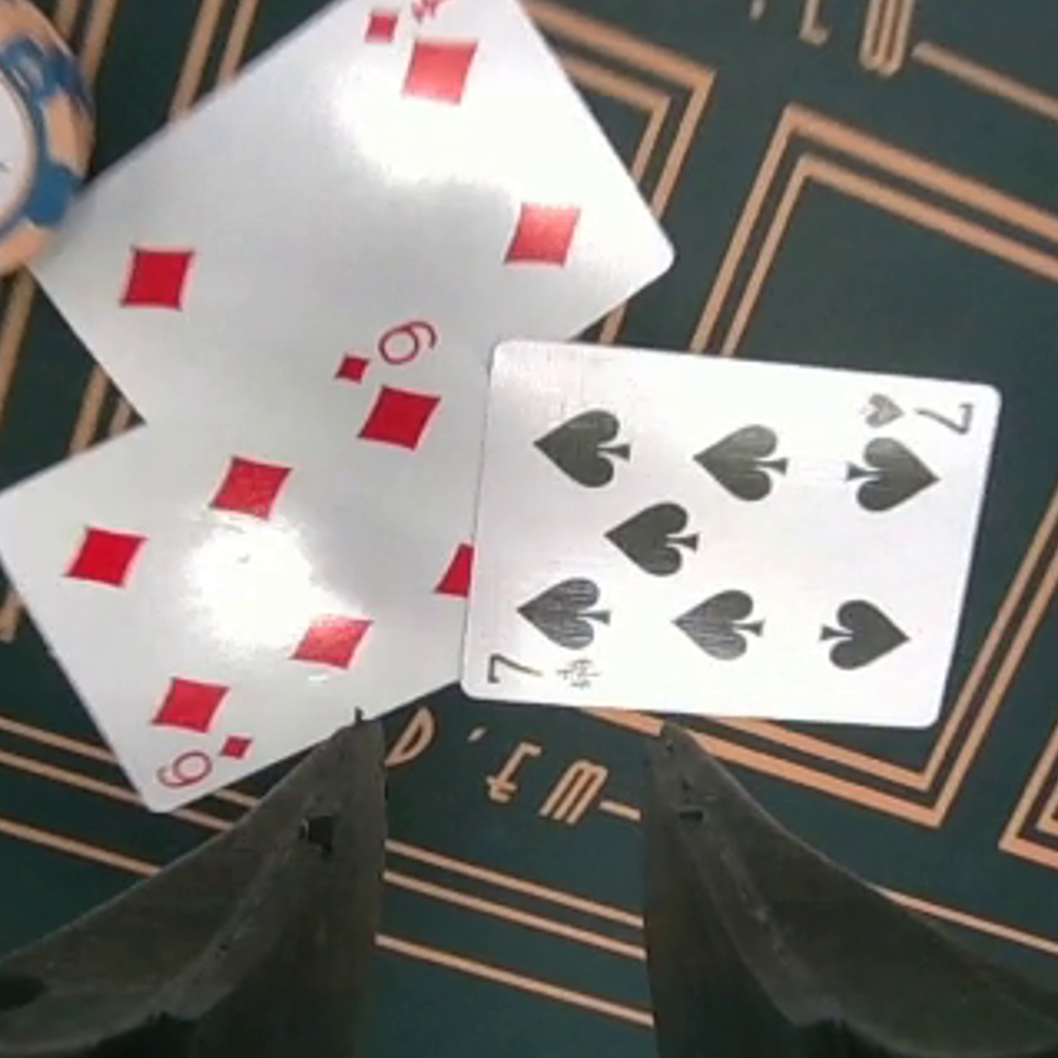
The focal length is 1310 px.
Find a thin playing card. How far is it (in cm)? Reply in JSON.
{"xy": [724, 538], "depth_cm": 22.8}
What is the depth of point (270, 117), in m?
0.20
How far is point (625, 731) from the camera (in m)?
0.24
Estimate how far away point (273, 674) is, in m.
0.23
